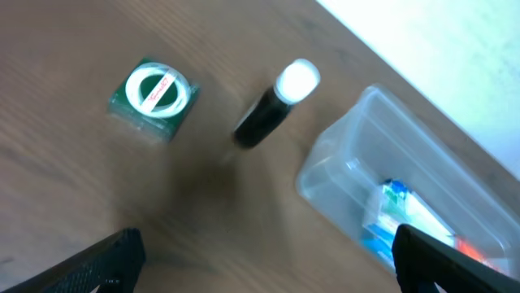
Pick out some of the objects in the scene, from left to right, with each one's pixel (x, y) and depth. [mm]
1. green box: [150, 81], 257 mm
2. black bottle with white cap: [301, 78], 232 mm
3. clear plastic bin: [379, 140], 352 mm
4. blue and white package: [392, 204], 268 mm

